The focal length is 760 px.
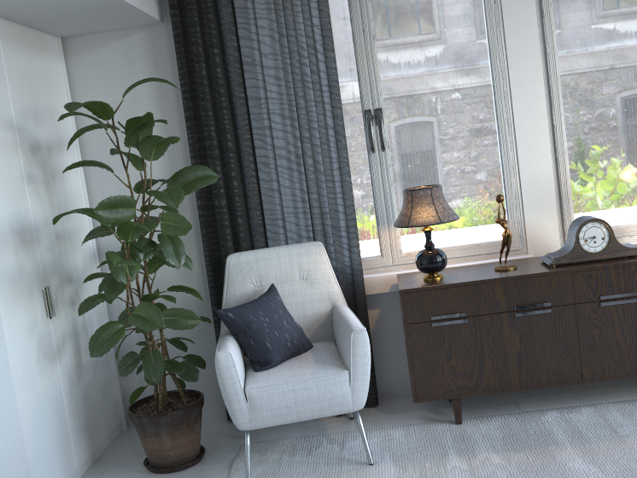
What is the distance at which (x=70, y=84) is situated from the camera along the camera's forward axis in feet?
11.7

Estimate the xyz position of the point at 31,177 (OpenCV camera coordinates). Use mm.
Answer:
(-1151, -249, 3077)

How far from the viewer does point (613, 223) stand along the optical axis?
3.48 m

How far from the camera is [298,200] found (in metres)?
3.39

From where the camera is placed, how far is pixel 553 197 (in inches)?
137

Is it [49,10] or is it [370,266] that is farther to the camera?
[370,266]

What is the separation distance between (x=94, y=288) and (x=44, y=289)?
53cm

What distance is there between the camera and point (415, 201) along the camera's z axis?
10.2ft

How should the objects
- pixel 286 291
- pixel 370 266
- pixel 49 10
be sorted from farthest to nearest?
pixel 370 266 → pixel 286 291 → pixel 49 10

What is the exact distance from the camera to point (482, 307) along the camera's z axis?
3.06m

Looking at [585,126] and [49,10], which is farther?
[585,126]

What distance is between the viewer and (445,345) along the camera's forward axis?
3.09 meters

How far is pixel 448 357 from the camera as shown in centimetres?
310

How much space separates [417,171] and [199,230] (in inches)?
42.1

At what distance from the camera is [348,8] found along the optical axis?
344 centimetres

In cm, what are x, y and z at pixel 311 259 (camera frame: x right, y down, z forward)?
(-3, 9, 332)

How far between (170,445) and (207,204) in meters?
1.07

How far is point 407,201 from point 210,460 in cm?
136

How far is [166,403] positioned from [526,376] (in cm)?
151

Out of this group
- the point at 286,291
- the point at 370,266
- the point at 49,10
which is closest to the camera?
the point at 49,10

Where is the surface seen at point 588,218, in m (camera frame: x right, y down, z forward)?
(1.12, -0.08, 3.08)

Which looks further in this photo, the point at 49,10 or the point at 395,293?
the point at 395,293

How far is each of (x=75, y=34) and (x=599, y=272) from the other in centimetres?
254
